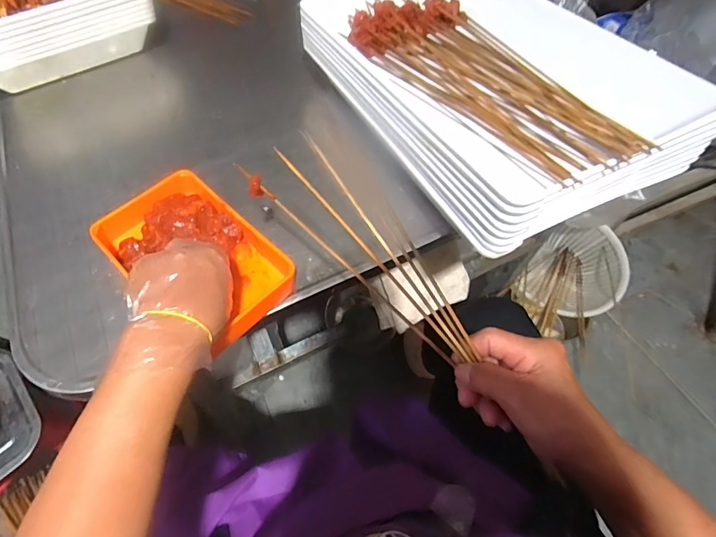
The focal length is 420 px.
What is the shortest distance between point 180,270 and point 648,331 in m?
1.089

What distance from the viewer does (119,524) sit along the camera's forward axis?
232mm

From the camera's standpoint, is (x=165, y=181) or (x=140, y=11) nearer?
(x=165, y=181)

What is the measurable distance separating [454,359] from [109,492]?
0.830ft

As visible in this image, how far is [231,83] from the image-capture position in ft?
1.911

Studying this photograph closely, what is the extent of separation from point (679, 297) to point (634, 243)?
0.162 m

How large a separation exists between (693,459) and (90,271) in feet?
3.654

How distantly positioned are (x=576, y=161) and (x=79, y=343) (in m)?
0.505

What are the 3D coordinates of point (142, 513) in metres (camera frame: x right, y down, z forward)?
(-0.126, 0.140, 0.243)

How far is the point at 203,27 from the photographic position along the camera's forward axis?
660 mm

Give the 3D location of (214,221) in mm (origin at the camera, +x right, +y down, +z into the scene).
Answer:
(-151, -50, 425)

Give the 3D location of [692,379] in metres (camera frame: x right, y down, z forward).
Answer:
(0.698, 0.228, 1.009)

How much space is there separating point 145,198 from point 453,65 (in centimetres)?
38.6

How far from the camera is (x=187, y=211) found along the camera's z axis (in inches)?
16.88

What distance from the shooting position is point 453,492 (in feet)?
1.286

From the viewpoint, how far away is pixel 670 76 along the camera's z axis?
0.450 m

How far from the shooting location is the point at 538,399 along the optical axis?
0.313 m

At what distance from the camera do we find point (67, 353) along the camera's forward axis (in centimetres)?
37.7

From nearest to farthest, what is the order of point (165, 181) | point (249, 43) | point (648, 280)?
point (165, 181) → point (249, 43) → point (648, 280)

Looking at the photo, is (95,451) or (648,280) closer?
(95,451)

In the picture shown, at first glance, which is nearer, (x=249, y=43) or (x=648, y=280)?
(x=249, y=43)

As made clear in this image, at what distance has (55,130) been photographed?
499 millimetres

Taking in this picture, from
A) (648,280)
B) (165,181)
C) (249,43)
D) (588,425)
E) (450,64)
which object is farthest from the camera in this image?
(648,280)
